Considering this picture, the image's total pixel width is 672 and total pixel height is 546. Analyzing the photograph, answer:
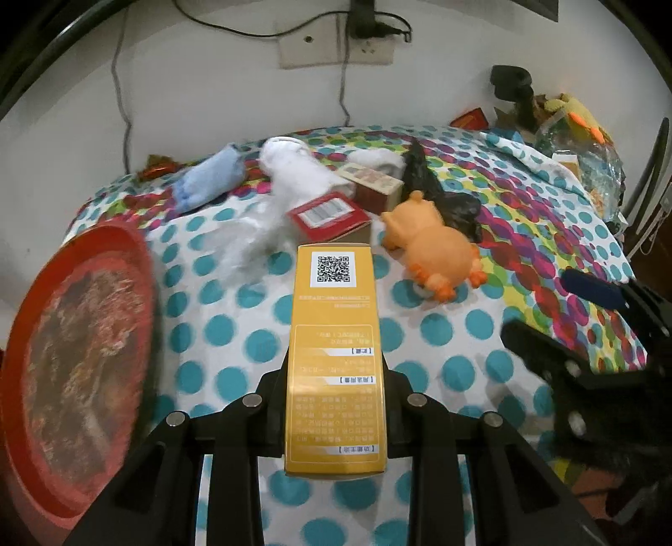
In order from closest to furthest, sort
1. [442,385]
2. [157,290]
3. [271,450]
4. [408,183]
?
[271,450], [442,385], [157,290], [408,183]

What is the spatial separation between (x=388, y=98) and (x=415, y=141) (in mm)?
191

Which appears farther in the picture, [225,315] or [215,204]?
[215,204]

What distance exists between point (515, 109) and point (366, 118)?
0.346m

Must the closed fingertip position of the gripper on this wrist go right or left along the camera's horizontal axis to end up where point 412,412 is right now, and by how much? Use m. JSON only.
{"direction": "right", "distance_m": 0.024}

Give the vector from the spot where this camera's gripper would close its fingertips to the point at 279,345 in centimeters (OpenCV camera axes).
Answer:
(-3.6, 0.5, 3.3)

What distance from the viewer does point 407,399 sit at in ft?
0.247

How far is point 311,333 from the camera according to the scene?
0.087 metres

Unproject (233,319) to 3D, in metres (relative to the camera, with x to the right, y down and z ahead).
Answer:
(-0.073, 0.025, 0.176)

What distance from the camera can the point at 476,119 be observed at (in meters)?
0.370

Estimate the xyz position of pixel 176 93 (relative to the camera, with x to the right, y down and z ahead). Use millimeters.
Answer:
(-232, -281, 248)

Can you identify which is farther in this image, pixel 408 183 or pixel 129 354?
pixel 408 183

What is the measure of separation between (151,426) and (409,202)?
243mm

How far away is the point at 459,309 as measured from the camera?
0.572 feet

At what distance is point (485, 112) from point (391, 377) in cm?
55.1

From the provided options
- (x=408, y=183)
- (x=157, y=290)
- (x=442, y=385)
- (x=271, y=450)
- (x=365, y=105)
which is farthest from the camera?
(x=365, y=105)

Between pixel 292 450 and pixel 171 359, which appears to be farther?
pixel 171 359

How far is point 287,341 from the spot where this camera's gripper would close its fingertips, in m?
0.047

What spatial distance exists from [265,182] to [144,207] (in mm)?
178

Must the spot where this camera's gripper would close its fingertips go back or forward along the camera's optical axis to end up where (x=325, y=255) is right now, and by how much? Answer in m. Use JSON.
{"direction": "back", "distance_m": 0.026}

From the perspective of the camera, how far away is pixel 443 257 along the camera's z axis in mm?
154

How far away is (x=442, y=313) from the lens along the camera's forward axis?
17.3 cm

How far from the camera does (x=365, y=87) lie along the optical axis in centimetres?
31.9

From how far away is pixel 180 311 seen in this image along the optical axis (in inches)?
7.10

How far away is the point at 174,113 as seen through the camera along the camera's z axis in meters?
0.272

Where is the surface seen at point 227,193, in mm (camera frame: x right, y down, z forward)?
(-124, -105, 268)

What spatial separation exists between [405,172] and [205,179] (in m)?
0.211
